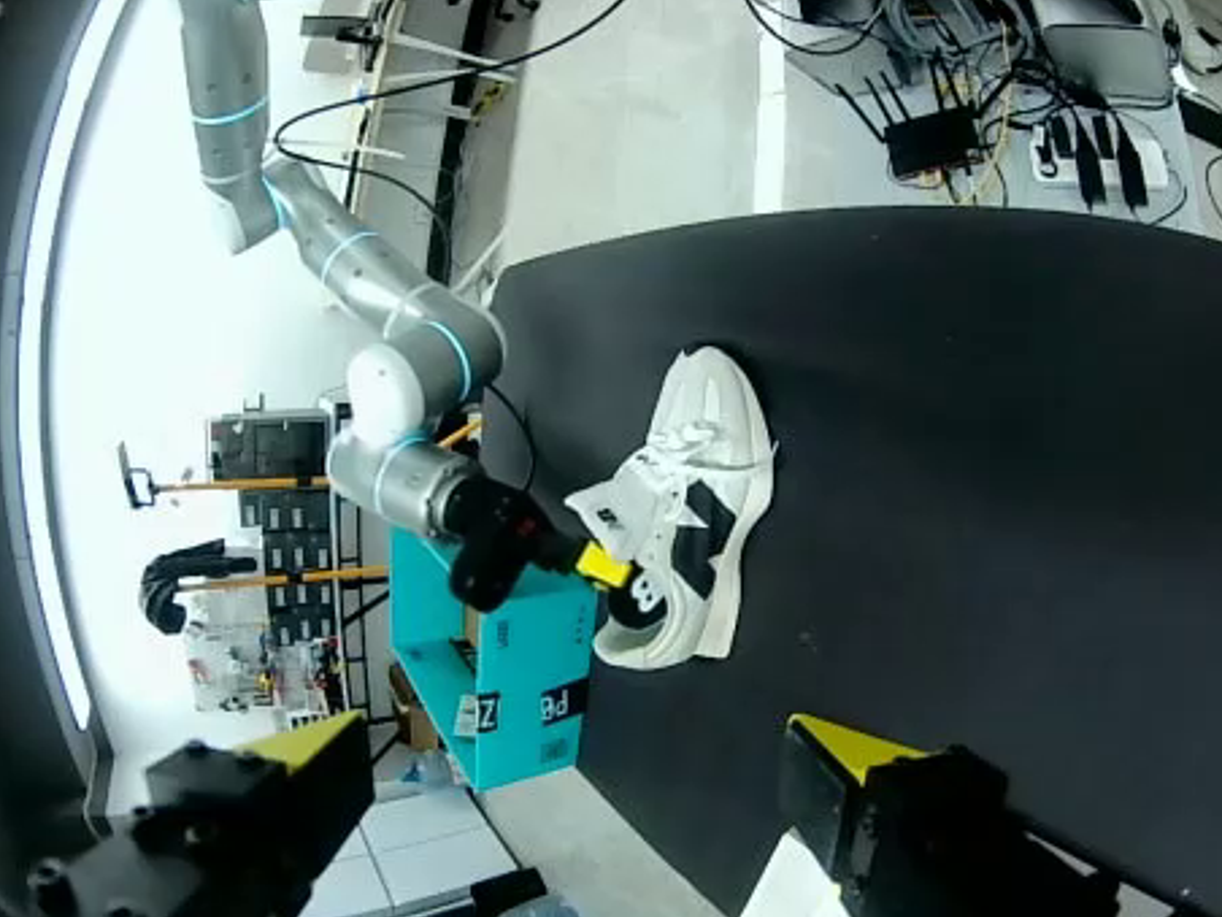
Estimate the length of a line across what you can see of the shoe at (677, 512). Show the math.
True size ≈ 23.4 cm
Edge pixels: (656, 407), (706, 656)
Size in the image = √((706 - 656)² + (656 - 407)²) = 254 px
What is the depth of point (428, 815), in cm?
309.9
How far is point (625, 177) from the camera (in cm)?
176.5
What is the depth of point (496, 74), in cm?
235.7
